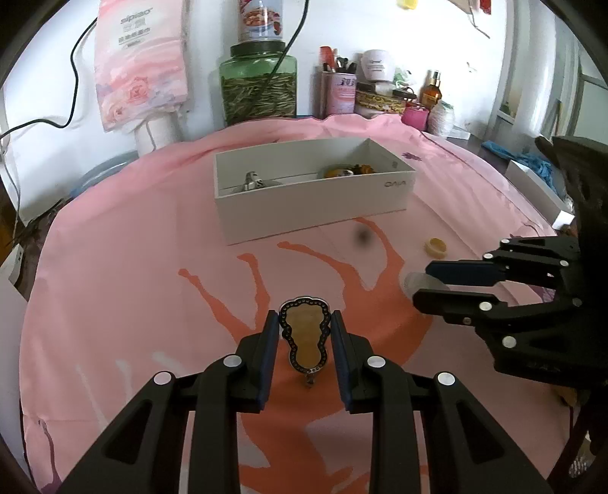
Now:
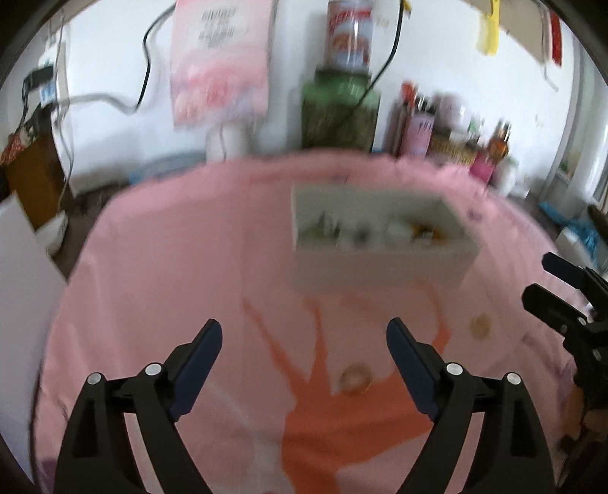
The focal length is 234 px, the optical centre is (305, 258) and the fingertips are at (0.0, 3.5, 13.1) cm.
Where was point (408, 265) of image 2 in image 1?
[338, 198]
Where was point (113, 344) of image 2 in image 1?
[72, 346]
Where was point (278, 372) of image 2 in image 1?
[222, 327]
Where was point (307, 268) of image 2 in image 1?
[231, 219]
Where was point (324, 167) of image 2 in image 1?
[247, 133]
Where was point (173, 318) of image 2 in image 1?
[120, 304]
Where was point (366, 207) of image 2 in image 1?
[291, 159]
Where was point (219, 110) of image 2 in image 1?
[142, 104]
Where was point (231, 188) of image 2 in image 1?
[162, 173]
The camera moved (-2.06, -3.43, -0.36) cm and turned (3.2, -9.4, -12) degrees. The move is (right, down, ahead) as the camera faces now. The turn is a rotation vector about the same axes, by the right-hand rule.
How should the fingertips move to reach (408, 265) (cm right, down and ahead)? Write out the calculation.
Same point in image 1: (338, 198)
Lens distortion: small
With the camera's turn undone = (338, 198) rotated by (-3.2, 9.4, 12) degrees = (388, 222)
Disparity in y = 222 − 265 = -43 px
Pixels from centre = 222 − 258 = -36 px
Depth = (focal length × move down − pixels from centre × move ahead) ÷ disparity = (234 × (-3.43) − (-36) × (-0.36)) ÷ (-43) = (-802.62 − 12.96) ÷ (-43) = -815.58 ÷ (-43) = 19.0 cm
Right of the camera ≈ 9.0 cm
Down from the camera ≈ 0.6 cm
From the fingertips = (right, down, depth) − fingertips = (9.0, 0.6, 19.0) − (0.0, 3.5, 13.1) = (9.0, -2.9, 5.9) cm
If I closed now, would that point be between the fingertips? no
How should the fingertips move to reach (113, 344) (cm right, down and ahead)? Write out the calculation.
Same point in image 1: (72, 346)
Lens distortion: too large to triangulate
Depth by eye ≈ 13.7 cm
Right of the camera ≈ -16.2 cm
Down from the camera ≈ 7.2 cm
From the fingertips = (right, down, depth) − fingertips = (-16.2, 7.2, 13.7) − (0.0, 3.5, 13.1) = (-16.2, 3.7, 0.6) cm
If I closed now, would that point be between the fingertips? no
